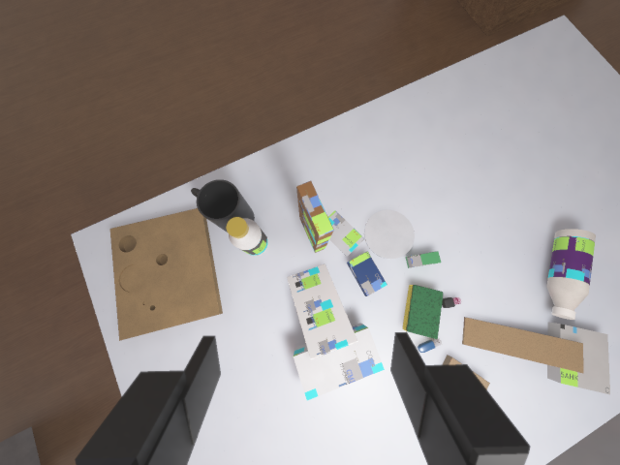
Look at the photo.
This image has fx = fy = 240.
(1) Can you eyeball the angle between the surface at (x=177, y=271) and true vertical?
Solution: 90°
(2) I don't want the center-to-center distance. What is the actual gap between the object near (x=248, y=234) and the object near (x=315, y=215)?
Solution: 7.6 cm
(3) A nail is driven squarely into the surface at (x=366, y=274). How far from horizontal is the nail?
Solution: 90°
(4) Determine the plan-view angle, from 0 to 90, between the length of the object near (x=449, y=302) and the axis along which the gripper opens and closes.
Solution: 11°
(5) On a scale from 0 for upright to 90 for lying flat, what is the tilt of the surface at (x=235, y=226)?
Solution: 90°
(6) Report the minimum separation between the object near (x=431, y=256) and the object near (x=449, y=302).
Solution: 6.8 cm
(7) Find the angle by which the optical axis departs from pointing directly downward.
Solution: 13°
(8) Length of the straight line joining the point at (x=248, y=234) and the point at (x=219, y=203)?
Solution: 14.4 cm
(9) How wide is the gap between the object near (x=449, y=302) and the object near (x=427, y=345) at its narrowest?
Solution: 5.6 cm
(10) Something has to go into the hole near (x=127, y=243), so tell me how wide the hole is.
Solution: 3.4 cm
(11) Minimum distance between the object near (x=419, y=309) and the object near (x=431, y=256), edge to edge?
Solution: 3.3 cm
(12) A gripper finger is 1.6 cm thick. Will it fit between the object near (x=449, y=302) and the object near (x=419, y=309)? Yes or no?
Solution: no
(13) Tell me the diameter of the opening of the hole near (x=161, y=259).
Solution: 2.3 cm
